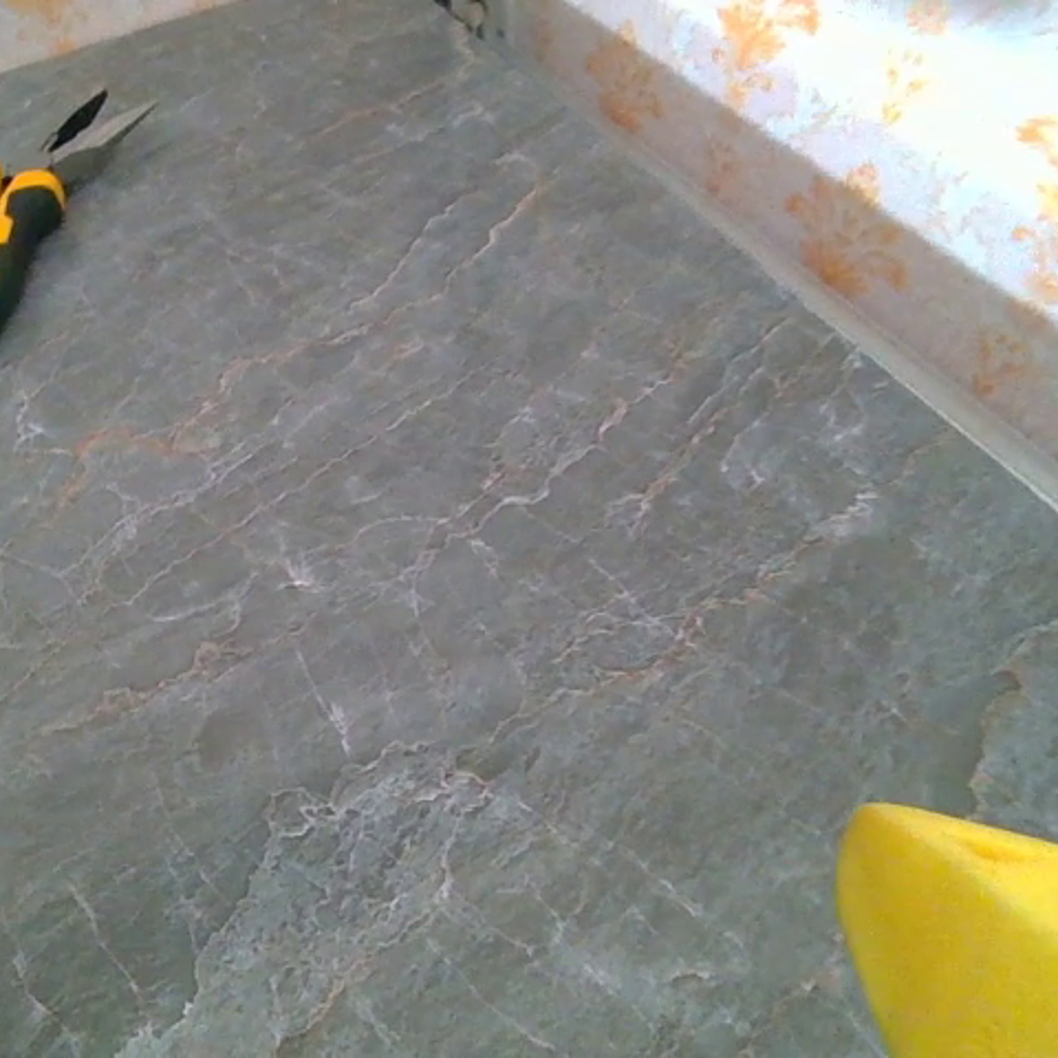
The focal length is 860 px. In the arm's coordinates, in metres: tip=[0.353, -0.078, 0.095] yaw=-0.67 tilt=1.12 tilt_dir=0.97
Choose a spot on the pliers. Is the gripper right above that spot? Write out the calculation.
Pliers: at (18, 239)
Going straight down, the gripper lands at: (464, 982)
Error right in the image ≈ -0.142 m
Error up in the image ≈ 0.226 m
Image right, in the arm's axes = (cos(yaw), sin(yaw)) = (cos(-0.67), sin(-0.67)) = (0.784, -0.621)
Image up, in the arm's axes = (-sin(yaw), cos(yaw)) = (0.621, 0.784)
Move = error right · image right + error up · image up = -0.142 · (0.784, -0.621) + 0.226 · (0.621, 0.784) = (0.029, 0.265) m
Goal = tip + move = (0.353, -0.078) + (0.029, 0.265) = (0.382, 0.187) m
Length of the move = √(0.029² + 0.265²) = 0.267 m
Lined up (within 0.02 m)? 0.267 ≥ 0.02, so no
